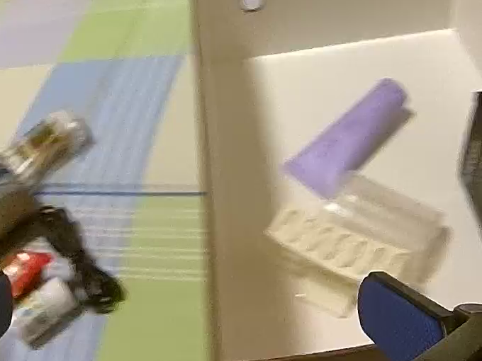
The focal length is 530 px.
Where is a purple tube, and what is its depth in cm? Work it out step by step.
Location: (351, 141)
Edges: (335, 121), (371, 157)
Size in pixels = √((371 − 335)² + (157 − 121)²) = 51 px
Real size ≈ 3.8 cm
Distance = focal length × real size / size in pixels = 530 × 3.8 / 51 = 39.5 cm
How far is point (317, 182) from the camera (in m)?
0.375
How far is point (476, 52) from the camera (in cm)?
42.2
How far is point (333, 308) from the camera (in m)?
0.310
